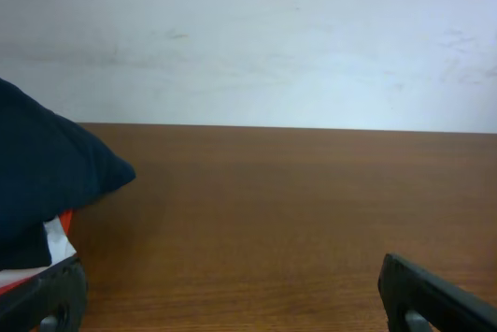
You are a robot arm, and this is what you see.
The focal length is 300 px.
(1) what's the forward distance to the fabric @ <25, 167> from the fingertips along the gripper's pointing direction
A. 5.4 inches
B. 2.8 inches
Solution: A
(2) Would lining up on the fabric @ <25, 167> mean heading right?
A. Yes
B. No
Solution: B
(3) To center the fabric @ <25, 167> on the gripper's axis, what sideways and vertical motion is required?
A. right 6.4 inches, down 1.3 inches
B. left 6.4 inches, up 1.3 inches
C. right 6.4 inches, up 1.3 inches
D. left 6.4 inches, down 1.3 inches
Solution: D
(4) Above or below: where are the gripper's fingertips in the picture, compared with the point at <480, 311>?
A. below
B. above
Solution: B
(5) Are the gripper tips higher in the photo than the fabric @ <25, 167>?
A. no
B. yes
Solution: A
